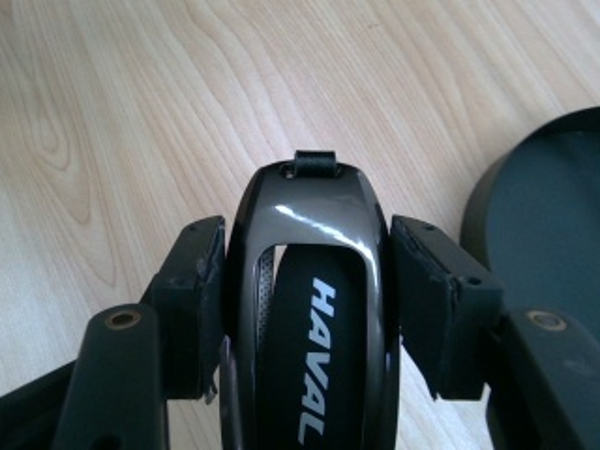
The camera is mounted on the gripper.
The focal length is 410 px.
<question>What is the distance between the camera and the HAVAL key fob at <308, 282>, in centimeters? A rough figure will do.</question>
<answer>9 cm</answer>
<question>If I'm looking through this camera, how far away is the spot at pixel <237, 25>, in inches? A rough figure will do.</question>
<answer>10 in</answer>
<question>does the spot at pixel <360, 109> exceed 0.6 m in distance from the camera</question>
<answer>No</answer>
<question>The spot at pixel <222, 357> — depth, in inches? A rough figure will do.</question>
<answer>3 in</answer>
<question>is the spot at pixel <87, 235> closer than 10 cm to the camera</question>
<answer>No</answer>
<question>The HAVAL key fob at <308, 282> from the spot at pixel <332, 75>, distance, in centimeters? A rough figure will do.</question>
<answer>20 cm</answer>
